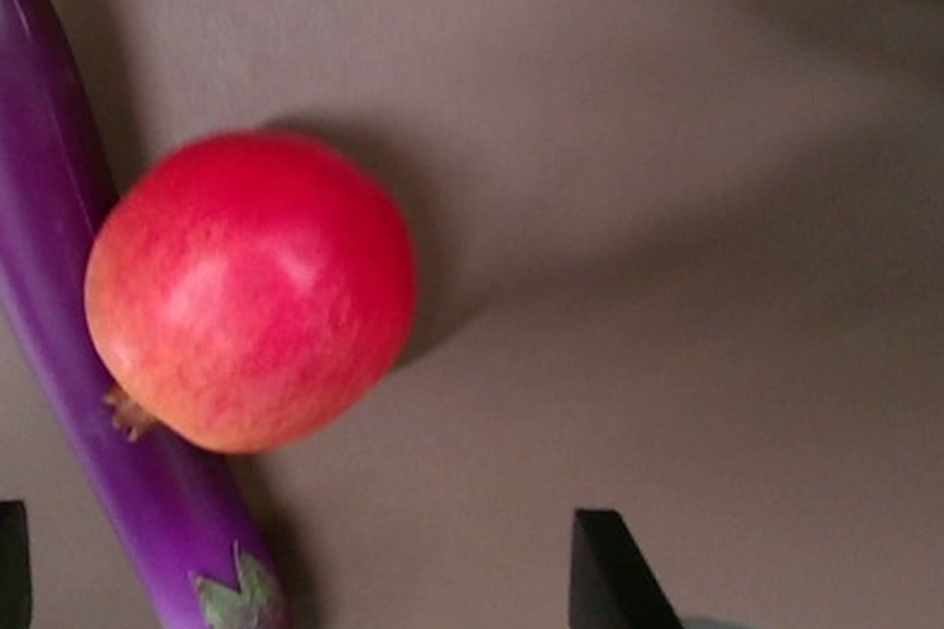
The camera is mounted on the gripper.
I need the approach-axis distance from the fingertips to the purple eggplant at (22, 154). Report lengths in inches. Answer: Roughly 3.0 inches.
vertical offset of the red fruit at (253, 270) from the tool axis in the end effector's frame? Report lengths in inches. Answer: Up 1.5 inches.
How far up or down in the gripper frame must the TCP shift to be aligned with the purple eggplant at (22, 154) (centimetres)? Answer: Up 6.0 centimetres.
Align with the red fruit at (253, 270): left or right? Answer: Left.
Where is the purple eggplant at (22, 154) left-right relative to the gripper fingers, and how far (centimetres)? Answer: Left 7.5 centimetres.
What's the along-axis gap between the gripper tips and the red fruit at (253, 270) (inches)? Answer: Roughly 1.7 inches.
